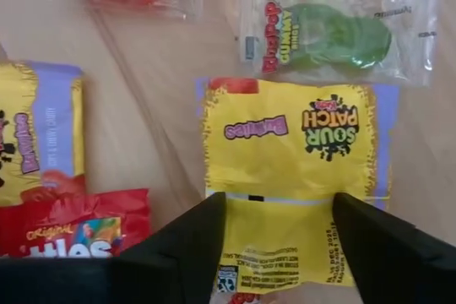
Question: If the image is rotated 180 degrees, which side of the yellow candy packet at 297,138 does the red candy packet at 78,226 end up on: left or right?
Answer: Right

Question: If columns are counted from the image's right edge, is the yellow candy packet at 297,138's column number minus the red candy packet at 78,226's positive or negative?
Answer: Negative

